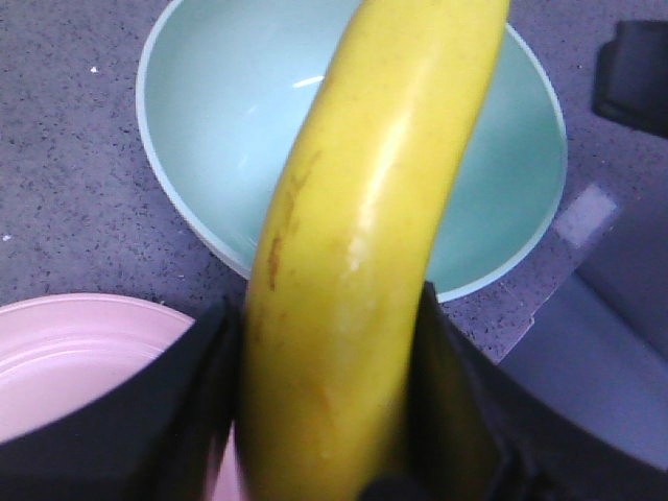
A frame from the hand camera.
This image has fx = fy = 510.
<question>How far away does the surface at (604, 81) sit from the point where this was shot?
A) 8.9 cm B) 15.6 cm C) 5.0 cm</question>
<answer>B</answer>
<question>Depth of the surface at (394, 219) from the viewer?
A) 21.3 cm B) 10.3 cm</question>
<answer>B</answer>
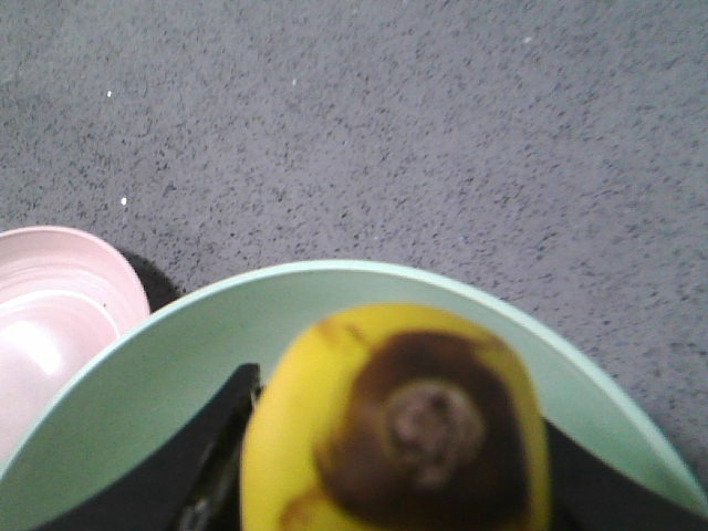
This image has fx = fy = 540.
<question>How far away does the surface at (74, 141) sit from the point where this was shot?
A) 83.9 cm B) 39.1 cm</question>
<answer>B</answer>
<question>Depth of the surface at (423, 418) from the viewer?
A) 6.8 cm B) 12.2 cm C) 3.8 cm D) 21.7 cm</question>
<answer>A</answer>
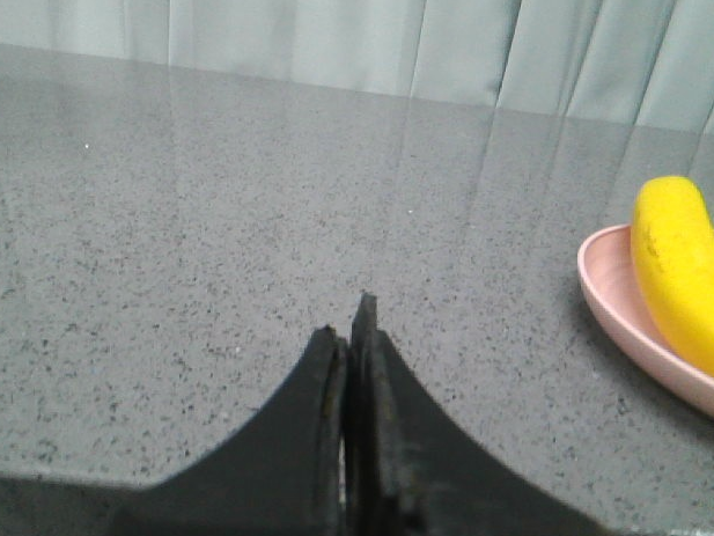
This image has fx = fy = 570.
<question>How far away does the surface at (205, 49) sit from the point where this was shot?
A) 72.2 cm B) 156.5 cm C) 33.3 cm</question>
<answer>A</answer>
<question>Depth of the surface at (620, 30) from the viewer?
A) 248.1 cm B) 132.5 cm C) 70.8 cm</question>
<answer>C</answer>
